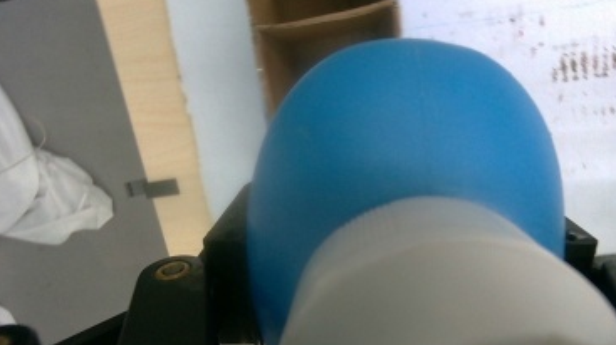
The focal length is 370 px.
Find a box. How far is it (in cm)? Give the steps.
Pixel: (311, 20)
Edge pixels: (256, 51), (398, 28)
Size in pixels = sqrt((398 - 256)**2 + (51 - 28)**2) = 144 px
Physical size ~ 10.0 cm
Distance from the camera = focal length * physical size / size in pixels = 370 * 10.0 / 144 = 25.7 cm
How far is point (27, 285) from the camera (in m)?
1.321
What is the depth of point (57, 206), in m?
1.192
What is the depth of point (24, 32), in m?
1.099
